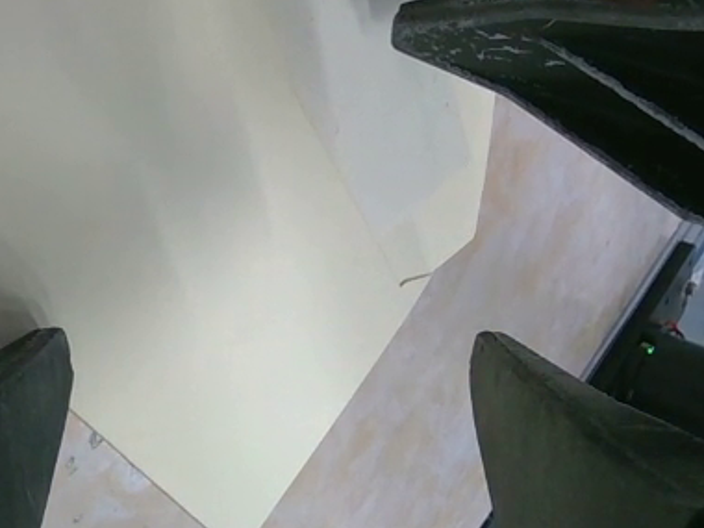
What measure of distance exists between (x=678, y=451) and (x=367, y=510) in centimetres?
21.9

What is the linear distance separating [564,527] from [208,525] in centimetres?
13.4

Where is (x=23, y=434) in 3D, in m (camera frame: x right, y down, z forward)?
(-0.051, 0.027, 0.120)

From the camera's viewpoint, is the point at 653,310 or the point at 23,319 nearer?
the point at 23,319

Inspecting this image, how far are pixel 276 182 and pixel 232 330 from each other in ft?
0.123

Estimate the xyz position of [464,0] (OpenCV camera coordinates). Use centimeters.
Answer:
(2.1, -5.1, 15.8)

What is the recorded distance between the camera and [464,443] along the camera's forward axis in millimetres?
362

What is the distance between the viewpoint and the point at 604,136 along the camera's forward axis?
0.177m

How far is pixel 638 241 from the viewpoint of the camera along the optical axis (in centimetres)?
48.9

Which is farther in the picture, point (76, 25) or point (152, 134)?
point (152, 134)

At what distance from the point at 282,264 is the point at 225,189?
34mm

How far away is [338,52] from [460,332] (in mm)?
150

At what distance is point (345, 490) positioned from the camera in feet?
0.915

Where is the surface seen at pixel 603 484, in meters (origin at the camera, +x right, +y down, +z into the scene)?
(0.027, 0.024, 0.092)

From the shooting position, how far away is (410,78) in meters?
0.223

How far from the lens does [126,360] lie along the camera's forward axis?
0.167 meters

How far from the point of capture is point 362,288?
9.45 inches

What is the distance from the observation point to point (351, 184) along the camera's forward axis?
0.216 meters

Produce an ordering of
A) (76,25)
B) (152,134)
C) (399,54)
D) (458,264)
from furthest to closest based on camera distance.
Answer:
(458,264) → (399,54) → (152,134) → (76,25)

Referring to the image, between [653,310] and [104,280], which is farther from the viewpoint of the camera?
[653,310]

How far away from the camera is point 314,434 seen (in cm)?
24.6

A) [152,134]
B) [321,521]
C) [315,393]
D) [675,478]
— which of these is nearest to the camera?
[675,478]
